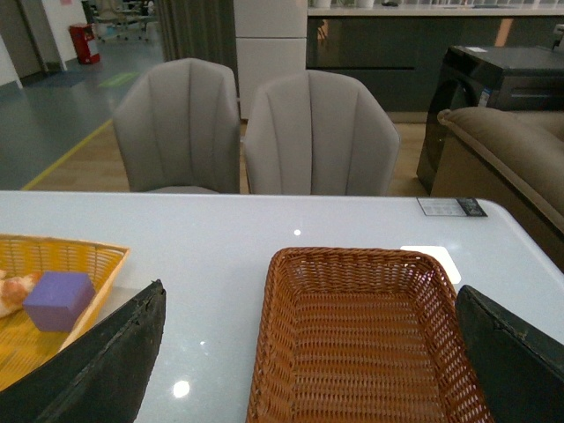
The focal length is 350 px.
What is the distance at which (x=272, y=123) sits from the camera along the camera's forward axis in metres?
1.052

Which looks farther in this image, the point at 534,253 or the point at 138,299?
the point at 534,253

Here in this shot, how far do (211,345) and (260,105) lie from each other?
731mm

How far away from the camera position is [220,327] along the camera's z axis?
0.497 meters

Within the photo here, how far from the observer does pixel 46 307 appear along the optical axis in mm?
452

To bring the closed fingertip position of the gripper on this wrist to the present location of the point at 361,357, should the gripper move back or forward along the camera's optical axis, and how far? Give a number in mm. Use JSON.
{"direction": "forward", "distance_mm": 356}

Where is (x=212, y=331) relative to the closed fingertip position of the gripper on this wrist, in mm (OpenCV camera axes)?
(-105, 140, 390)

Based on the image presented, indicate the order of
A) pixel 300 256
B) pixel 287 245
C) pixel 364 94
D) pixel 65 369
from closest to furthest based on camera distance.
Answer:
pixel 65 369
pixel 300 256
pixel 287 245
pixel 364 94

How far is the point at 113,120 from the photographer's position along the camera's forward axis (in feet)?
3.996

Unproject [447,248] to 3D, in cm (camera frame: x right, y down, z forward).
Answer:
(31.9, 6.2, 67.6)

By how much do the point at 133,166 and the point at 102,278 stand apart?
827 millimetres

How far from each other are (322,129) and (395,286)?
2.068 ft

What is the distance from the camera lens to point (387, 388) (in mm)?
420

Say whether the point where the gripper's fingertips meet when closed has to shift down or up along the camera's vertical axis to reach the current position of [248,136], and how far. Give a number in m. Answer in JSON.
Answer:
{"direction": "up", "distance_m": 0.246}

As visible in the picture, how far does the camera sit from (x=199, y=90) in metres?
1.157

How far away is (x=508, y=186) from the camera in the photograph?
46.90 inches

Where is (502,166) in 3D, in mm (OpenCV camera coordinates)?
(751, -169, 1186)

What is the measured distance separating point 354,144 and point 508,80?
1.006 meters

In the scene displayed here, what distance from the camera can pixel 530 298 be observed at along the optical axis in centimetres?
56.2

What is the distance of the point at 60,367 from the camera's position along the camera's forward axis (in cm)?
6.6

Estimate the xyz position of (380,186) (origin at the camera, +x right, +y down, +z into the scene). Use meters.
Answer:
(0.298, -0.090, 1.069)

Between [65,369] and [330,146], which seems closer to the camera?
[65,369]

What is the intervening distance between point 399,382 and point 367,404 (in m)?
0.052

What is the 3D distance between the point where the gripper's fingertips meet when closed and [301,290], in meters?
0.458

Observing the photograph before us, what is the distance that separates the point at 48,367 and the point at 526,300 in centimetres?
66.5

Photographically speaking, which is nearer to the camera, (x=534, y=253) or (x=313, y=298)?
(x=313, y=298)

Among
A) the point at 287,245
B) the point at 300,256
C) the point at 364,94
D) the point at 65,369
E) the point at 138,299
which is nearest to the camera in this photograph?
the point at 65,369
